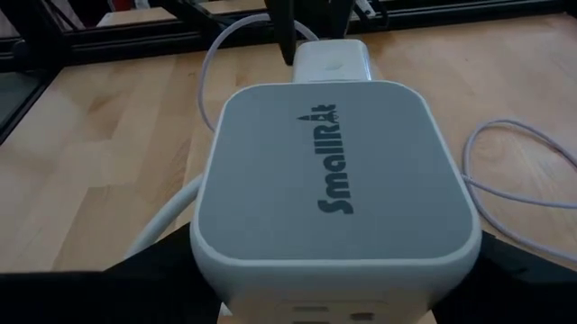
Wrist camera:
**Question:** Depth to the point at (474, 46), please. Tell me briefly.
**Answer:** That's 36.6 centimetres.

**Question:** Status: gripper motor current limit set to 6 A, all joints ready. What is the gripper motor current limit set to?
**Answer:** 6 A

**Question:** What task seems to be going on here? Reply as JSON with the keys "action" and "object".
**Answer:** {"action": "plugging in or unplugging", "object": "white charger"}

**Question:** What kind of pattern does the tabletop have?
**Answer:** Light wood grain in planks

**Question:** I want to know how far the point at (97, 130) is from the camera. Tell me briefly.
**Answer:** Roughly 30.7 centimetres.

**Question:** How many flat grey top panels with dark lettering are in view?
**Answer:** There is one grey top panel with dark lettering.

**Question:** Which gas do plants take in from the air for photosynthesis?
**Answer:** Carbon dioxide

